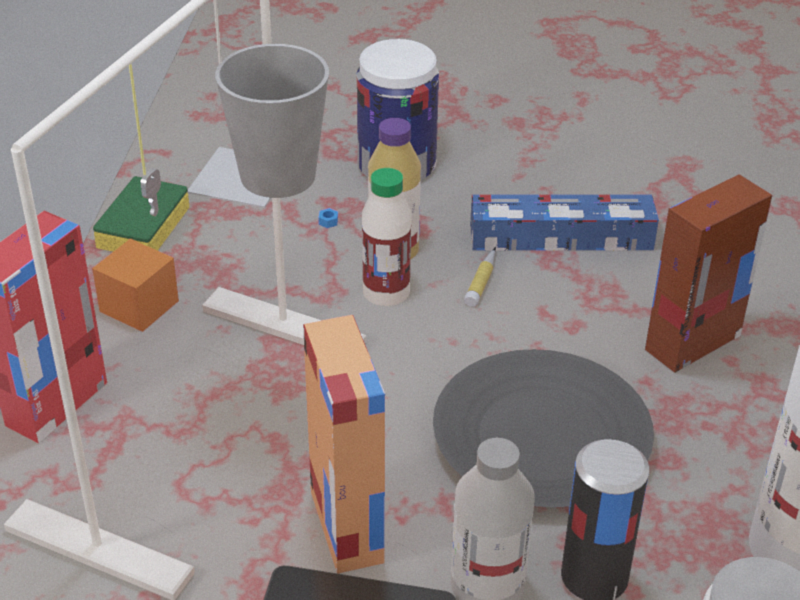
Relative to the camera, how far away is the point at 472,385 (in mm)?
1230

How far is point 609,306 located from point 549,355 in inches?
4.42

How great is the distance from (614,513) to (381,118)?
0.58 m

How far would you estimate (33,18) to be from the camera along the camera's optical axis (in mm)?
3420

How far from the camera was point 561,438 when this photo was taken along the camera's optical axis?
1.19 meters

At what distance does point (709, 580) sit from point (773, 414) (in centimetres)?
20.5

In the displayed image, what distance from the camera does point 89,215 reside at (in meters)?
2.80

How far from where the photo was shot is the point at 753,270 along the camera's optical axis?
124.9 centimetres

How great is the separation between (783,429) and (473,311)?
15.19 inches

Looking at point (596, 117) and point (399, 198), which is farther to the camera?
point (596, 117)

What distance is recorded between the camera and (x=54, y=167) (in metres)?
2.93

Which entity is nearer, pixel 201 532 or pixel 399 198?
pixel 201 532

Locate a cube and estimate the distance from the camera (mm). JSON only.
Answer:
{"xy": [136, 284], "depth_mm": 1269}

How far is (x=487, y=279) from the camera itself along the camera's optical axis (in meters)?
1.35

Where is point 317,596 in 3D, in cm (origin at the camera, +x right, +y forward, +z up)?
(-6.3, 105.6, -22.8)

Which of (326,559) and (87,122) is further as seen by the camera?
(87,122)

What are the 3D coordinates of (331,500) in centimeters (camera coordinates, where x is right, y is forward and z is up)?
(-5.2, 104.4, -15.2)

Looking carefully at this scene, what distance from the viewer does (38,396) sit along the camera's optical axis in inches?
45.79
